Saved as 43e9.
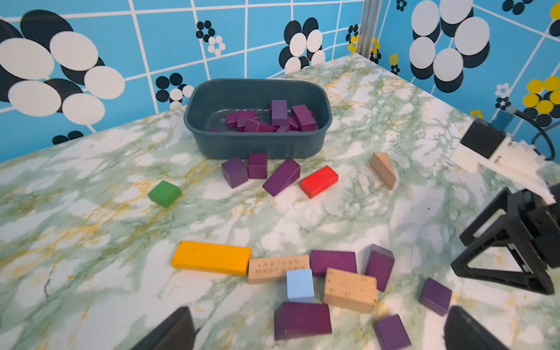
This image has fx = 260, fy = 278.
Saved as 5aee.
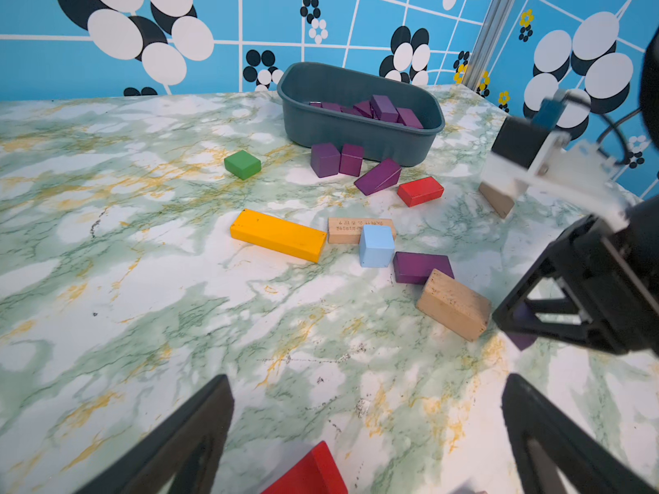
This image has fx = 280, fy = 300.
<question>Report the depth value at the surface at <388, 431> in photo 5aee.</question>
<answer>21.2 centimetres</answer>
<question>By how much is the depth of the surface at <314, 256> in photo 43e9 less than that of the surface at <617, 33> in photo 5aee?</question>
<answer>11.7 centimetres</answer>
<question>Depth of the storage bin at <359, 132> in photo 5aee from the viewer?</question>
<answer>38.0 centimetres</answer>
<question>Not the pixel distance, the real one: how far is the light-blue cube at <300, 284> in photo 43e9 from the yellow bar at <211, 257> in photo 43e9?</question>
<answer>11.7 centimetres</answer>
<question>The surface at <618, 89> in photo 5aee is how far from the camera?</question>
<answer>47.5 centimetres</answer>
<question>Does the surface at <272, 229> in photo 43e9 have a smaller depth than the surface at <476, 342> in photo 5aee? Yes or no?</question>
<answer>no</answer>
